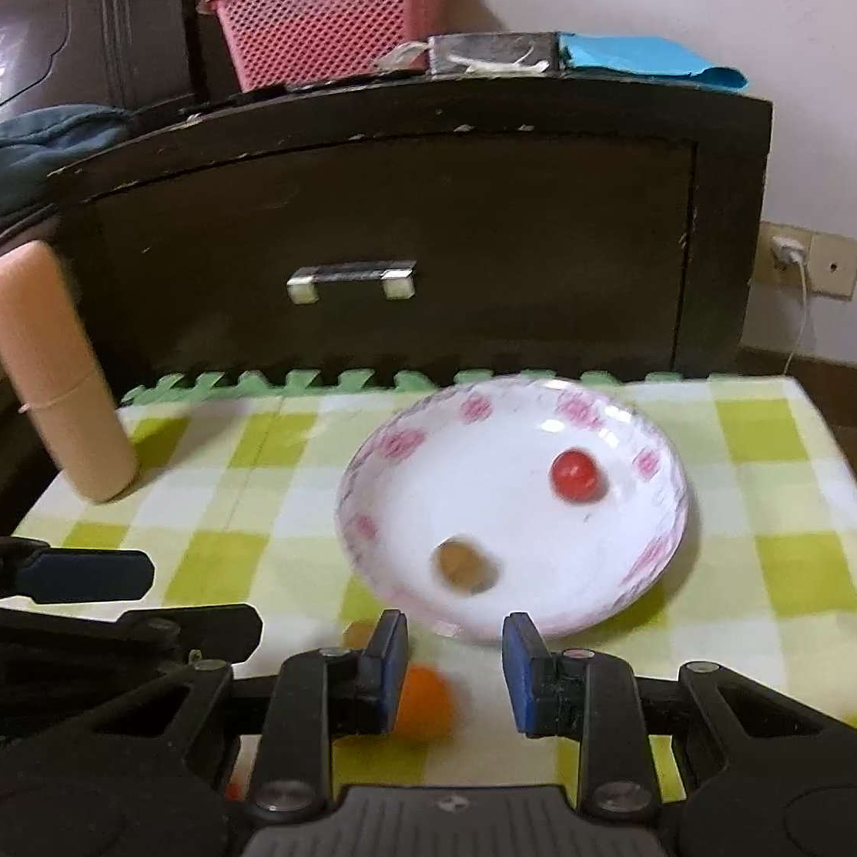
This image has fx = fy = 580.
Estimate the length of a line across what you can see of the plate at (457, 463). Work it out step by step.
True size ≈ 18.2 cm
Opposite edges: (337, 522), (686, 493)
Size in pixels = √((686 - 337)² + (522 - 493)²) = 350 px
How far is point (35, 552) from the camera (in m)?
0.15
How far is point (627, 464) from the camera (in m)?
0.32
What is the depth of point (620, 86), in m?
0.26
